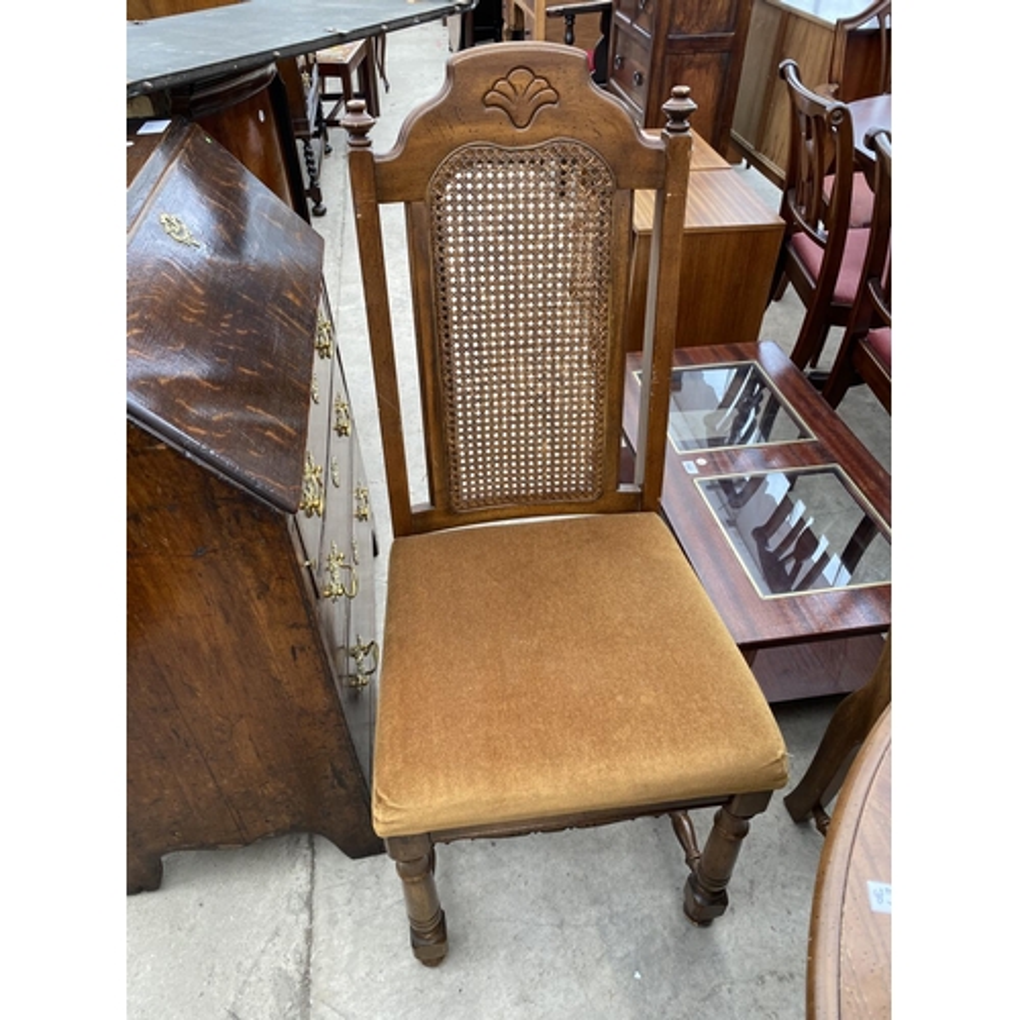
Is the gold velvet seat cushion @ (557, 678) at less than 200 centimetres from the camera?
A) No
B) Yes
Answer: B
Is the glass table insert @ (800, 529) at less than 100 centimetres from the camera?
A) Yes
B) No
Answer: B
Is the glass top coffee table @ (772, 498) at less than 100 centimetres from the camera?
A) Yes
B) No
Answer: B
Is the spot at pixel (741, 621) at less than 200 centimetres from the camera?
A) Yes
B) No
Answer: A
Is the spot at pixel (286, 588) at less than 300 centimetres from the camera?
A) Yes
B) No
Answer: A
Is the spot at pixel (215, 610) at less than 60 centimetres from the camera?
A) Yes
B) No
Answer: B
